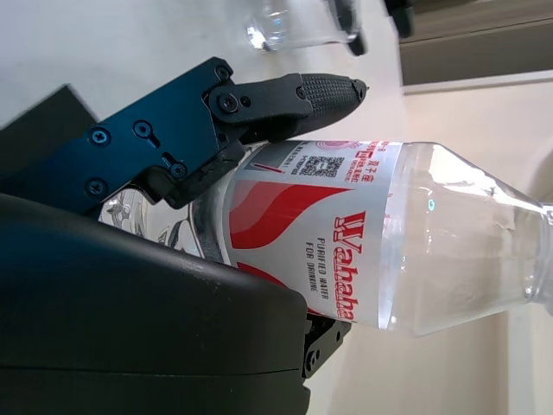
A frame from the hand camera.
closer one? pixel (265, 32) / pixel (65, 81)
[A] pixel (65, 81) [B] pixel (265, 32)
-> A
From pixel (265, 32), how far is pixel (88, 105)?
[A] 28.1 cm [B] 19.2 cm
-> B
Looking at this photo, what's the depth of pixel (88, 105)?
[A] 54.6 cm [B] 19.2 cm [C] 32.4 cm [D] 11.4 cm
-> B
